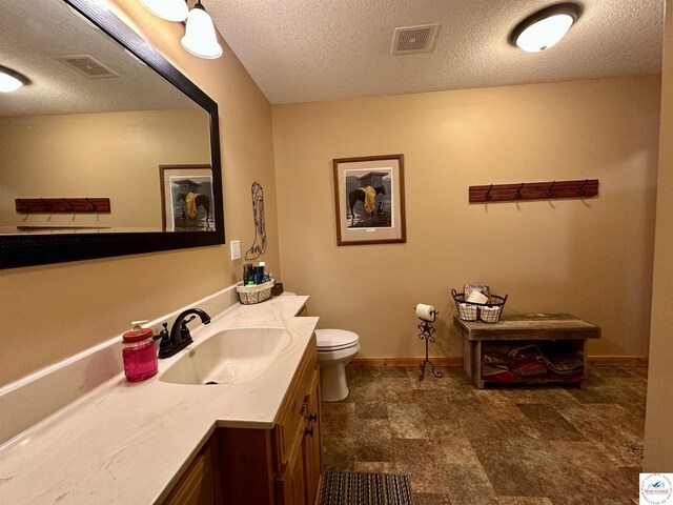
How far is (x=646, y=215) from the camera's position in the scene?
7.10ft

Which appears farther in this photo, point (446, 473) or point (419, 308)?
point (419, 308)

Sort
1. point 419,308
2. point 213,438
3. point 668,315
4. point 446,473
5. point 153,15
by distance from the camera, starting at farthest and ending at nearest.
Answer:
1. point 419,308
2. point 446,473
3. point 153,15
4. point 668,315
5. point 213,438

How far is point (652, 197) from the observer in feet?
7.09

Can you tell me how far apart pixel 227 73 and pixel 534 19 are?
1848 millimetres

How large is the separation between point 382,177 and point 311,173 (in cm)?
64

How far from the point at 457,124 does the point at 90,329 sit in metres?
2.68

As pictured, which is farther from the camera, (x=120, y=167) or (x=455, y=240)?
(x=455, y=240)

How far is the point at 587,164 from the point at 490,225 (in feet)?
3.03

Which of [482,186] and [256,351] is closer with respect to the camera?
[256,351]

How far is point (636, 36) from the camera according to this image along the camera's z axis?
169 cm

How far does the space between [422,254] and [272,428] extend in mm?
2006

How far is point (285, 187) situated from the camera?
242 cm

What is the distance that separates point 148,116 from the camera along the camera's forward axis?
979mm

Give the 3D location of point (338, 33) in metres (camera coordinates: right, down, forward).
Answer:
(0.01, -1.34, 1.58)

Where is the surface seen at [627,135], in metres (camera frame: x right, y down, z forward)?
(2.42, -0.98, 2.15)

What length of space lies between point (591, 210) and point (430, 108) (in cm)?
163

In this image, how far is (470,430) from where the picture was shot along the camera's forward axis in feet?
5.28

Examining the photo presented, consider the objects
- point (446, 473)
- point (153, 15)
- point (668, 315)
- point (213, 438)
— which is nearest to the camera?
point (213, 438)

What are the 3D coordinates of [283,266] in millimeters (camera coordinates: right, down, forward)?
(-513, 137, 2496)

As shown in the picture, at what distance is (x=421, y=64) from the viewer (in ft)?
6.22

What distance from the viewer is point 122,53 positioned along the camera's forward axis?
867 mm

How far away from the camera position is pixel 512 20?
1.54 m
